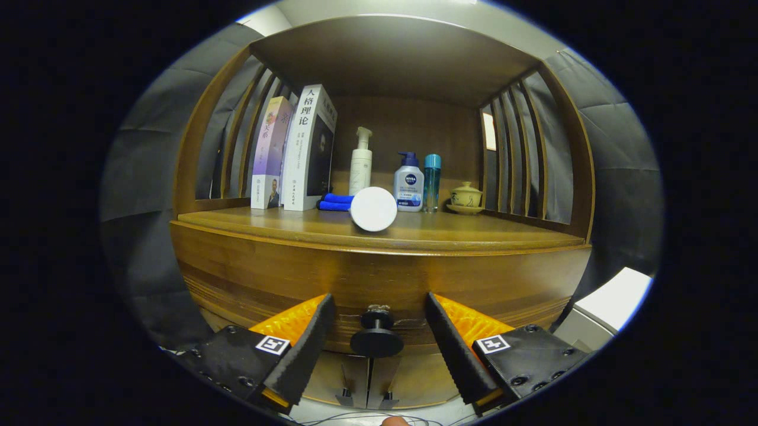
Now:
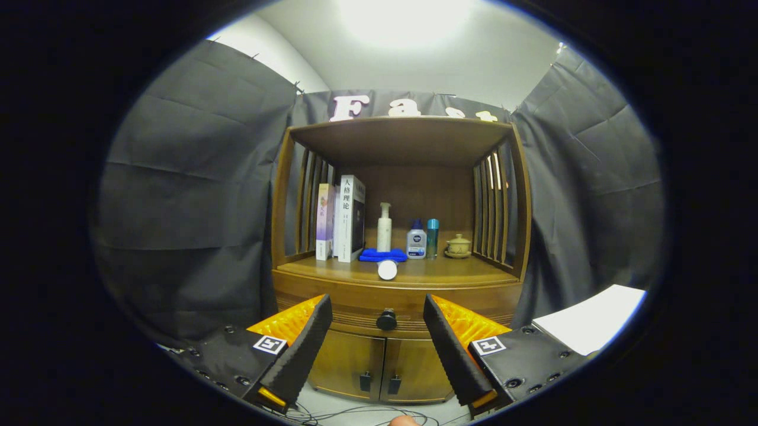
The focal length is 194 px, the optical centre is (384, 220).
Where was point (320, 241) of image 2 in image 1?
[257, 177]
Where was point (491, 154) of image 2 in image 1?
[510, 88]
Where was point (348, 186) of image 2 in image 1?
[311, 97]
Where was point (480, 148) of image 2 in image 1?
[497, 79]
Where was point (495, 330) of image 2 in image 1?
on the gripper
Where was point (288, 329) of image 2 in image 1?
on the gripper
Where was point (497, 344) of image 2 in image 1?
on the gripper
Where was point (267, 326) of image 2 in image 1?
on the gripper
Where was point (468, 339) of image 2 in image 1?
on the gripper
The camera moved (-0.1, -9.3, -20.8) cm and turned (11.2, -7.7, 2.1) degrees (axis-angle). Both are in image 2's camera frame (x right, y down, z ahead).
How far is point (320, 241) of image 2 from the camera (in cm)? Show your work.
Same point in image 1: (257, 177)
Lens distortion: too large to triangulate
Depth by eye: about 56.5 cm
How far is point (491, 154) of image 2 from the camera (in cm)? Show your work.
Same point in image 1: (510, 88)
Lens distortion: too large to triangulate
Depth by eye: about 53.8 cm
